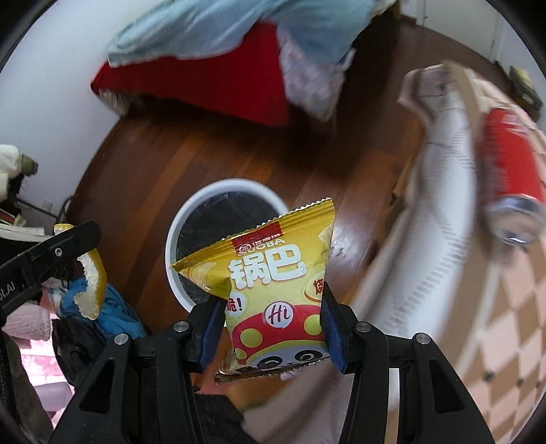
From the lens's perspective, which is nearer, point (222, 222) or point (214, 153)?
point (222, 222)

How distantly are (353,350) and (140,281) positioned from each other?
85.7 centimetres

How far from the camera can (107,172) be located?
1009 millimetres

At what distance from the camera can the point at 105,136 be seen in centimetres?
109.4

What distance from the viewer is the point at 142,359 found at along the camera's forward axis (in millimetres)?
60

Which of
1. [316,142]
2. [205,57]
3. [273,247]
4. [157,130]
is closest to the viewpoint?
[273,247]

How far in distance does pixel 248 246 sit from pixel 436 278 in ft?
0.42

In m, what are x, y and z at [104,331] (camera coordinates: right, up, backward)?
(-0.543, -0.318, -0.464)

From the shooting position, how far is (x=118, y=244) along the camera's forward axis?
796 millimetres

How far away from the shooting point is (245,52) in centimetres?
36.8

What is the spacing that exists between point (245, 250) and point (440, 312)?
0.444 ft

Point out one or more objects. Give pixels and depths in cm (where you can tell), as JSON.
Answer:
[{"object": "yellow snack bag", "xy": [273, 269], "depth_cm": 9.2}, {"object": "red soda can", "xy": [512, 164]}, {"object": "checkered table", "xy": [504, 307]}, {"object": "bin", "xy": [191, 212], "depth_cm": 39.0}]

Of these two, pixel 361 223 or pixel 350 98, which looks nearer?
pixel 361 223

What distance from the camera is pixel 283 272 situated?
0.301ft

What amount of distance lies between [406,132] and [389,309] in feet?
2.45

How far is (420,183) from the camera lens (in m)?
0.20

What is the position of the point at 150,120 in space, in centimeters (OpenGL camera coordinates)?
(-75.9, 70.2, -102.3)

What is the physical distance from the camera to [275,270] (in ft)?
0.30
